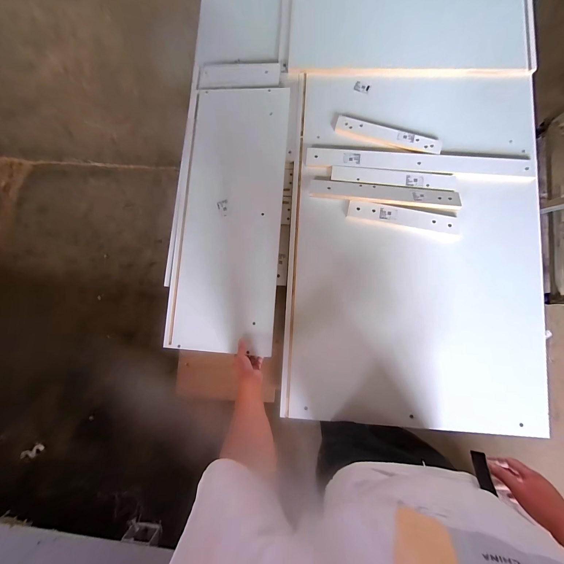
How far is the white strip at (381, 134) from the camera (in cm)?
82.3
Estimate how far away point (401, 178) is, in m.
0.800
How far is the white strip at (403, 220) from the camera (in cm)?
79.8
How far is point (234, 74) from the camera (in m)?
0.850
